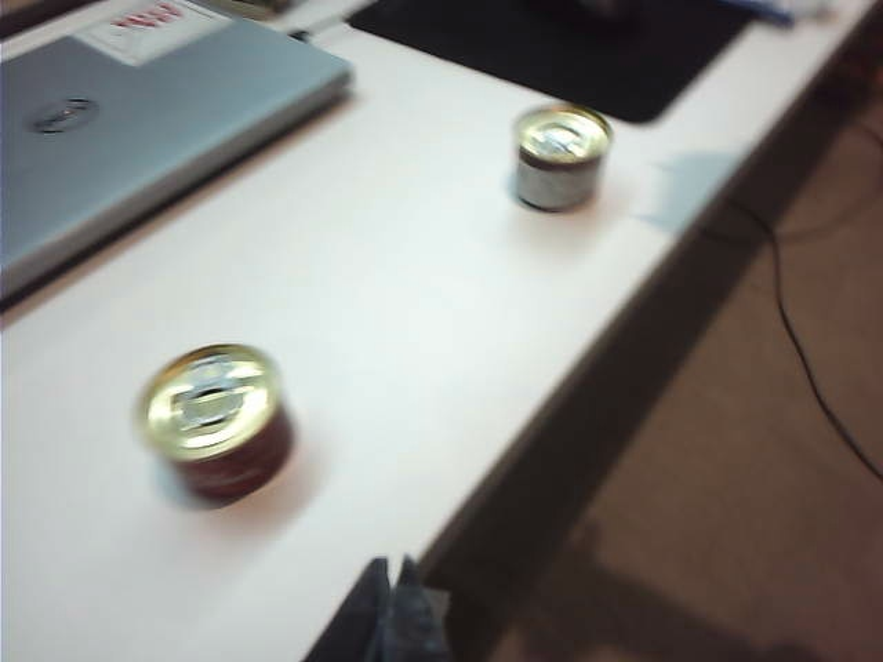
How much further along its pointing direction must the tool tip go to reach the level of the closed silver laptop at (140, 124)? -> approx. 345 mm
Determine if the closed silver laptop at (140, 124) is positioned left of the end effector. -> yes
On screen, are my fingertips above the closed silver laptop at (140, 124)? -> no
